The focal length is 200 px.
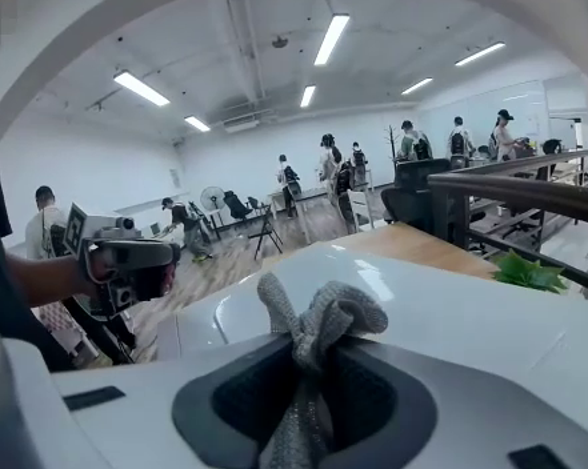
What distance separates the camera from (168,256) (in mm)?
230

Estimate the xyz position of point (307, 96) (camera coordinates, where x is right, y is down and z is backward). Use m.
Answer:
(0.262, -3.233, -4.201)

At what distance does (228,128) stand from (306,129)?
223.9cm

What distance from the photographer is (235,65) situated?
10.281 feet

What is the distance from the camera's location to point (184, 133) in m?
5.439

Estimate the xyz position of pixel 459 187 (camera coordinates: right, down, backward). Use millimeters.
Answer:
(689, -203, -680)

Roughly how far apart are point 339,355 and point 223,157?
21.480ft

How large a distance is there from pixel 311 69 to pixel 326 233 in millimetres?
4034

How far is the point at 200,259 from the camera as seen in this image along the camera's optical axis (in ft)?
13.228

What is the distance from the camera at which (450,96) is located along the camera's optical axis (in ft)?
12.816

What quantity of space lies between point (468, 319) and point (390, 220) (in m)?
1.567

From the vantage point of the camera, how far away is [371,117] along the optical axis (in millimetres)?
5406

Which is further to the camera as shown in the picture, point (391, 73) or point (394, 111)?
point (394, 111)

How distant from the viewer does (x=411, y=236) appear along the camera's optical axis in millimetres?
867

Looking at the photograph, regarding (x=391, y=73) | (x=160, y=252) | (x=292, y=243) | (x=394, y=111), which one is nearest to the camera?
(x=160, y=252)

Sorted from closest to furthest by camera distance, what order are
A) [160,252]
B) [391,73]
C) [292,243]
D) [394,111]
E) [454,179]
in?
[160,252]
[454,179]
[292,243]
[391,73]
[394,111]

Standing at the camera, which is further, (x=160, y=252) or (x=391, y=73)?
(x=391, y=73)

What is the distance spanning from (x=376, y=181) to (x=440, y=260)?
18.819 ft

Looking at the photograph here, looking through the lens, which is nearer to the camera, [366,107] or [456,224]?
[456,224]

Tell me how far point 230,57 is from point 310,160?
135.19 inches

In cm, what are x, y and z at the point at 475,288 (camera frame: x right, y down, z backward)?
(18.5, 5.6, -15.7)

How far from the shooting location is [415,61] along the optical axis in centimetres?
387.2

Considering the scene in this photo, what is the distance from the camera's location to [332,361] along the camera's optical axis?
0.276 ft
